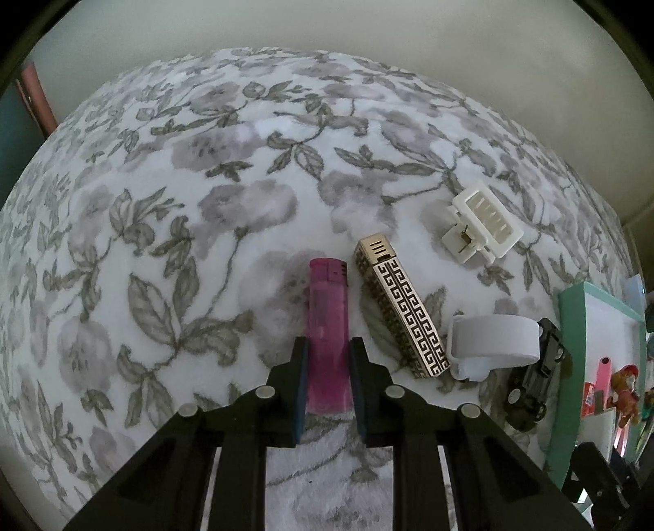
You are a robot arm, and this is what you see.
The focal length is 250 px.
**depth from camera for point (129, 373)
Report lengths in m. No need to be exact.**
Depth: 0.11m.

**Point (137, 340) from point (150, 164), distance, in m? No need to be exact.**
About 0.15m, straight-line.

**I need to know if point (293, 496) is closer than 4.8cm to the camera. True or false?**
False

